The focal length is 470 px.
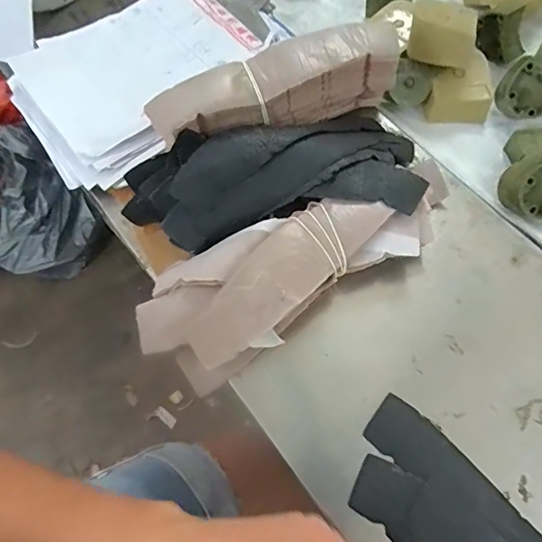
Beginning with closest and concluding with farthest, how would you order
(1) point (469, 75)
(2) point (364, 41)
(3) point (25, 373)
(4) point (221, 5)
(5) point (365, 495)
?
(5) point (365, 495)
(2) point (364, 41)
(1) point (469, 75)
(4) point (221, 5)
(3) point (25, 373)

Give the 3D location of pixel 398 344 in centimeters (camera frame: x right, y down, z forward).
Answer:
(8.7, 5.0, 32.0)

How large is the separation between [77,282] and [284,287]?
3.262ft

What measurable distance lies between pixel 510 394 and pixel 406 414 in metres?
0.068

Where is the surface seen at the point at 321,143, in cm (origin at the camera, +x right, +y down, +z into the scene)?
(3.5, -8.9, 33.1)

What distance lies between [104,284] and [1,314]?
0.830 feet

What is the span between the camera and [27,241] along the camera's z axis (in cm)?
109.2

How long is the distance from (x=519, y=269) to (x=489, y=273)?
21 mm

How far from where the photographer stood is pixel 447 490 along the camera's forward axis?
273 mm

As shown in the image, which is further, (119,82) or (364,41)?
(119,82)

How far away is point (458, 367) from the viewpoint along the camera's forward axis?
1.017 ft

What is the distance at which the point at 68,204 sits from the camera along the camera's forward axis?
3.681ft

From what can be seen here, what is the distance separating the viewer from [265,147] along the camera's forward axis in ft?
1.068

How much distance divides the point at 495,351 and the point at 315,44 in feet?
0.803

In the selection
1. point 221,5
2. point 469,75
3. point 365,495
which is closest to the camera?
point 365,495

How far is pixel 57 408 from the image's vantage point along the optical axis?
104.2 cm

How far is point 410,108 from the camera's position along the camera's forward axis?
0.411 meters

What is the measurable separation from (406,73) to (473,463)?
0.304 meters

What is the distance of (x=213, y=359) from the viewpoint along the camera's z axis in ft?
0.972

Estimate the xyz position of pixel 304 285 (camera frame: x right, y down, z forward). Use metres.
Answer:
(0.021, 0.009, 0.300)

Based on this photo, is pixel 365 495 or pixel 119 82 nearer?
pixel 365 495

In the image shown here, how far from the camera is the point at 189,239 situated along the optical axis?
1.117 ft

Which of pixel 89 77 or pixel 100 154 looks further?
pixel 89 77
